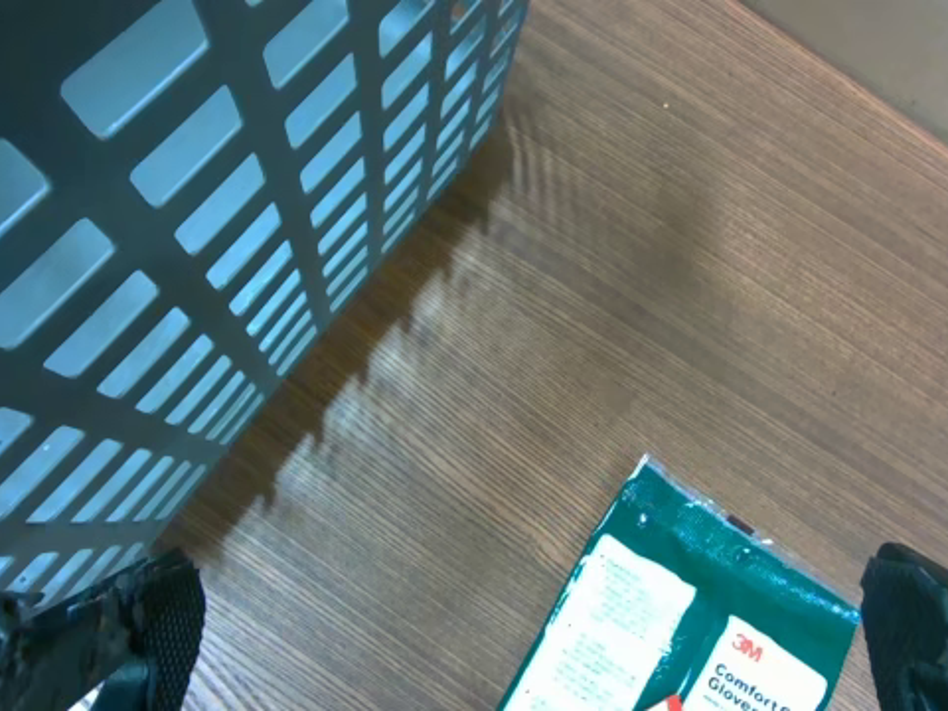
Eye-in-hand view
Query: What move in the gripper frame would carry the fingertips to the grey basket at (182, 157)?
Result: Left: 0.070 meters, up: 0.052 meters and forward: 0.061 meters
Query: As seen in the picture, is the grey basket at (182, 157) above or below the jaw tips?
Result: Above
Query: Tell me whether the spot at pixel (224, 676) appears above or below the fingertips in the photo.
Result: Below
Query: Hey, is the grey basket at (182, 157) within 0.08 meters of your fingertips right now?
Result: No
